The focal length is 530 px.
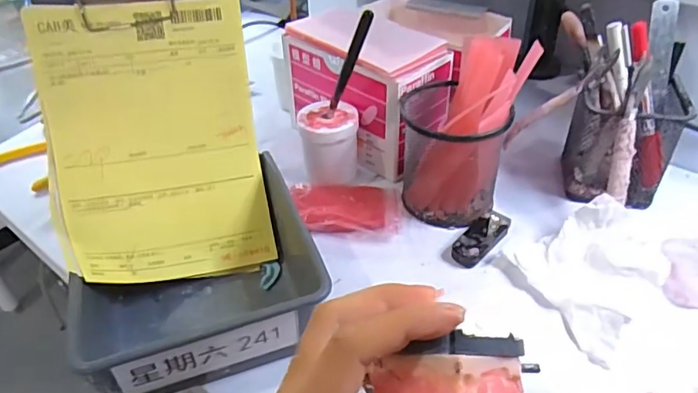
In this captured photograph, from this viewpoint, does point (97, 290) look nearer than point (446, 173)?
Yes

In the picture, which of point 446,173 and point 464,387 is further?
point 446,173

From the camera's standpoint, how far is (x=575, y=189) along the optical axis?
0.48 m

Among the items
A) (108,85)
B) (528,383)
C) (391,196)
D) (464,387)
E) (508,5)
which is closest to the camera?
(464,387)

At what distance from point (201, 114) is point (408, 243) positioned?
0.655 feet

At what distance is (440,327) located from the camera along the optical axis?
0.20 meters

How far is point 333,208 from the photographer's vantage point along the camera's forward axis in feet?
1.51

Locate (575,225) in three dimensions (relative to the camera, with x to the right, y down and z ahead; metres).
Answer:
(0.180, 0.023, 0.428)

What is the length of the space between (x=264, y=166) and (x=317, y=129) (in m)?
0.06

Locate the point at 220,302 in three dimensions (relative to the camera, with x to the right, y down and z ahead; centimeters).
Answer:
(-9.7, 8.0, 40.1)

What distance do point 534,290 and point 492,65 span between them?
0.18m

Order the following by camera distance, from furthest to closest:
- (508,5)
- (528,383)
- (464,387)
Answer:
(508,5) → (528,383) → (464,387)

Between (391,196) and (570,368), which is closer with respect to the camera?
(570,368)

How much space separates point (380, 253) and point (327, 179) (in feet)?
0.31

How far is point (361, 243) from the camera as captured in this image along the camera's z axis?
0.45 meters

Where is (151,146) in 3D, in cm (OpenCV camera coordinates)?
(-15.4, -3.9, 40.9)

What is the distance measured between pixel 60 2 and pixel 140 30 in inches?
2.23

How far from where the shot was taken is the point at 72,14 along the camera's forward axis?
1.214ft

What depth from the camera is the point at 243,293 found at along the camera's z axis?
407mm

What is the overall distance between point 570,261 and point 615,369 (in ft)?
0.30

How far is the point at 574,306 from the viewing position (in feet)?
1.26

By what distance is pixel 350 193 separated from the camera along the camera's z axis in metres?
0.50

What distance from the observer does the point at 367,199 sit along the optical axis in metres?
0.49
